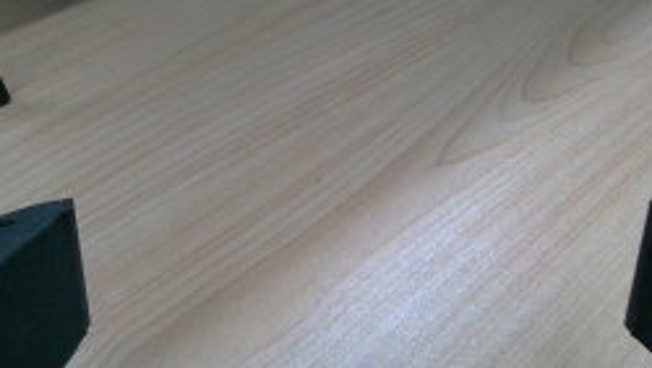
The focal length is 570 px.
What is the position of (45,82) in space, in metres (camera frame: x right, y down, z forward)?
(-0.095, -0.035, 0.186)

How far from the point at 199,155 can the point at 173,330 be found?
56mm

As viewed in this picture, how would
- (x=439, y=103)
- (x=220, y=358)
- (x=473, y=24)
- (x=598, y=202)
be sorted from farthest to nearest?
(x=473, y=24), (x=439, y=103), (x=598, y=202), (x=220, y=358)

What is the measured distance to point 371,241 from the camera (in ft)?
0.425

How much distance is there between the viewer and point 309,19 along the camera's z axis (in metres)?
0.209

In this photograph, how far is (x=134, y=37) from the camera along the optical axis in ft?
0.678

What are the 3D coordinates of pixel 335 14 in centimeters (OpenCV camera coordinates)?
(0.3, -6.3, 21.0)

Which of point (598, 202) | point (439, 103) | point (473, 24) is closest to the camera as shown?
point (598, 202)

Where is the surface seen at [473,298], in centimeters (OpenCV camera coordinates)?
(3.0, 2.4, 11.8)

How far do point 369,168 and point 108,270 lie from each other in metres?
0.069

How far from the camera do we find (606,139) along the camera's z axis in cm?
15.2

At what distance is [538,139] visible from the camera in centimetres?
15.3

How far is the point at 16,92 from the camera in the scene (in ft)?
0.600

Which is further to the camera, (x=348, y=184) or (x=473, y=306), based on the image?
(x=348, y=184)

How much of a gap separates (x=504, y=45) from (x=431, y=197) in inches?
3.00

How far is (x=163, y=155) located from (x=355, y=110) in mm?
57

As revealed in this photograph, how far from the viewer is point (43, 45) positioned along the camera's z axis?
20.6cm

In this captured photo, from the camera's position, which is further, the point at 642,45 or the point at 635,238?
the point at 642,45

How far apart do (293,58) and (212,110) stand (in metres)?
0.036

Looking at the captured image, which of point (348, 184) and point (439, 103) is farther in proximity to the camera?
point (439, 103)

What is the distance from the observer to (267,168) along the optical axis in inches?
5.89

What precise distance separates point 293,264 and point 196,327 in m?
0.025

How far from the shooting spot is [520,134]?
15.5 cm
